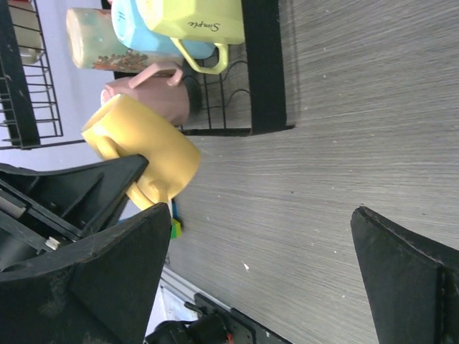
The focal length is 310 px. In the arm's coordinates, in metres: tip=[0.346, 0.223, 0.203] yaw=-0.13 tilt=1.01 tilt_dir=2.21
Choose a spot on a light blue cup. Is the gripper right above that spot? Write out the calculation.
Light blue cup: pixel (136, 36)
Going straight down, the gripper lands at: (420, 164)
Offset right in the picture ≈ -0.271 m
Offset up in the picture ≈ 0.128 m
Picture right, in the arm's axes = (cos(yaw), sin(yaw)) = (cos(-0.13), sin(-0.13)) = (0.992, -0.130)
Picture up, in the arm's axes = (-sin(yaw), cos(yaw)) = (0.130, 0.992)
Move = offset right * picture right + offset up * picture up = -0.271 * (0.992, -0.130) + 0.128 * (0.130, 0.992) = (-0.252, 0.162) m
Target = tip + move = (0.346, 0.223) + (-0.252, 0.162) = (0.094, 0.385) m
Length of the move = sqrt((-0.252)^2 + 0.162^2) = 0.300 m
Lined up (within 0.02 m)? 0.300 >= 0.02, so no
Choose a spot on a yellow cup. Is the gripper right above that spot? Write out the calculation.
Yellow cup: pixel (125, 130)
Going straight down, the gripper lands at: (420, 164)
Offset right in the picture ≈ -0.195 m
Offset up in the picture ≈ 0.028 m
Picture right, in the arm's axes = (cos(yaw), sin(yaw)) = (cos(-0.13), sin(-0.13)) = (0.992, -0.130)
Picture up, in the arm's axes = (-sin(yaw), cos(yaw)) = (0.130, 0.992)
Move = offset right * picture right + offset up * picture up = -0.195 * (0.992, -0.130) + 0.028 * (0.130, 0.992) = (-0.190, 0.053) m
Target = tip + move = (0.346, 0.223) + (-0.190, 0.053) = (0.156, 0.276) m
Length of the move = sqrt((-0.190)^2 + 0.053^2) = 0.197 m
Lined up (within 0.02 m)? 0.197 >= 0.02, so no
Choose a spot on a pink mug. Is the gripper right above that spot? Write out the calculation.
Pink mug: pixel (159, 91)
Going straight down, the gripper lands at: (420, 164)
Offset right in the picture ≈ -0.352 m
Offset up in the picture ≈ 0.071 m
Picture right, in the arm's axes = (cos(yaw), sin(yaw)) = (cos(-0.13), sin(-0.13)) = (0.992, -0.130)
Picture up, in the arm's axes = (-sin(yaw), cos(yaw)) = (0.130, 0.992)
Move = offset right * picture right + offset up * picture up = -0.352 * (0.992, -0.130) + 0.071 * (0.130, 0.992) = (-0.340, 0.116) m
Target = tip + move = (0.346, 0.223) + (-0.340, 0.116) = (0.006, 0.339) m
Length of the move = sqrt((-0.340)^2 + 0.116^2) = 0.359 m
Lined up (within 0.02 m)? 0.359 >= 0.02, so no
